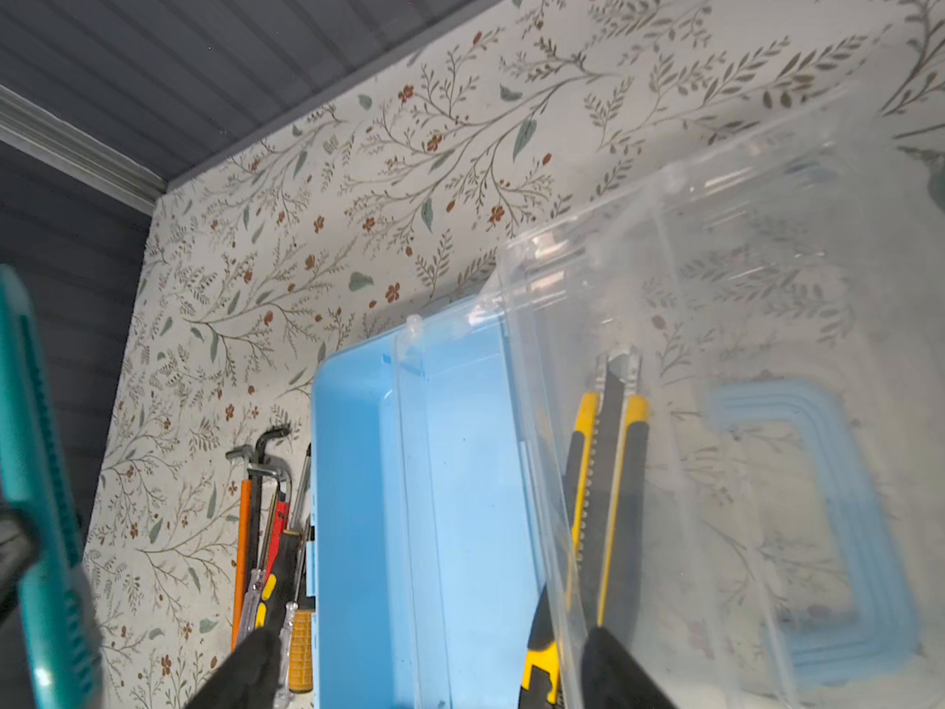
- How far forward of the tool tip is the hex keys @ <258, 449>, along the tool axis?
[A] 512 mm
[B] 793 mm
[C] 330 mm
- [C]
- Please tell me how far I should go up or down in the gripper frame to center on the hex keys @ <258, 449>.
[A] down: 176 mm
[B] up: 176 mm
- [A]
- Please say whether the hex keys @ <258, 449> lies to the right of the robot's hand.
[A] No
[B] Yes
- [A]
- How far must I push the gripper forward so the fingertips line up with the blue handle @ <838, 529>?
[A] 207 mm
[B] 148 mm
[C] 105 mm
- [C]
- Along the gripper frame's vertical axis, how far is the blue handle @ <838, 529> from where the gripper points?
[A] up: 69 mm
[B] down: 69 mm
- [B]
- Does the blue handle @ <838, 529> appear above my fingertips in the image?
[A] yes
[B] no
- [A]
